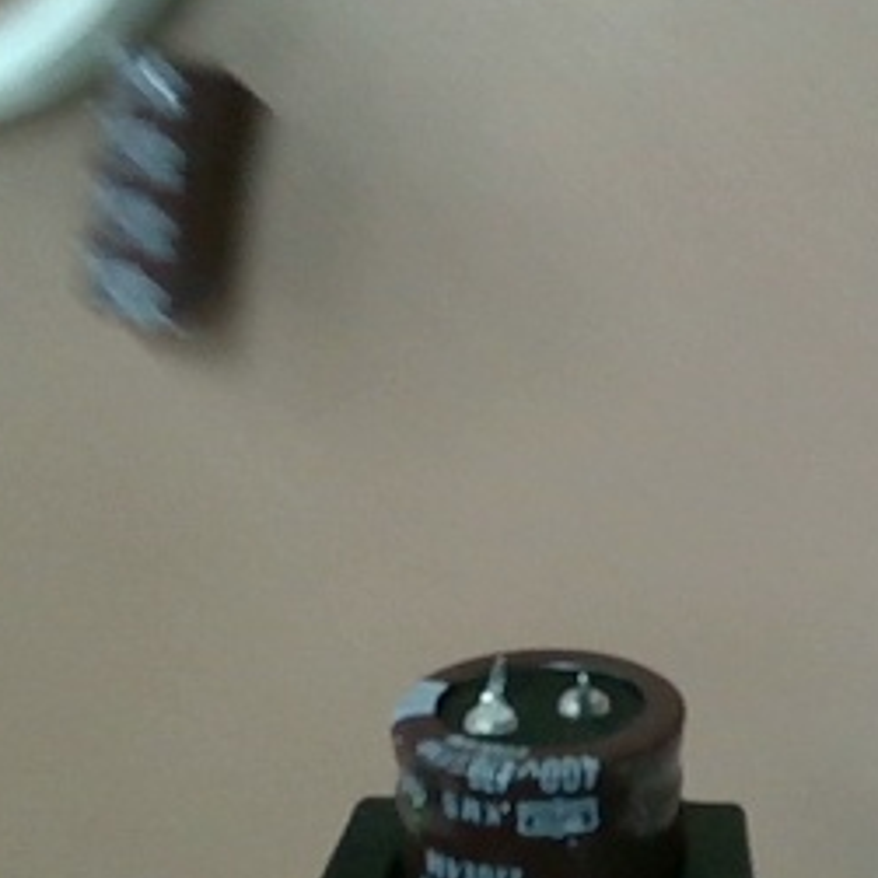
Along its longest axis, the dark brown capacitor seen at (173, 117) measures 2.4 inches.
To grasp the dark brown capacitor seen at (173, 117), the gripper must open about 1.3 inches.
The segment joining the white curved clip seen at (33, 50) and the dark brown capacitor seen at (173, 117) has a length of 1.6 inches.
